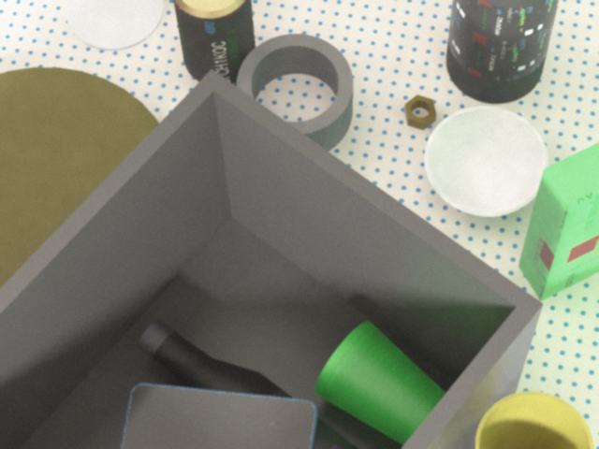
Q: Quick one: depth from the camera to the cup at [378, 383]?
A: 1.20 m
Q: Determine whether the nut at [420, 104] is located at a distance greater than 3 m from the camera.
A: no
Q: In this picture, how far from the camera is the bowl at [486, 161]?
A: 1.35 m
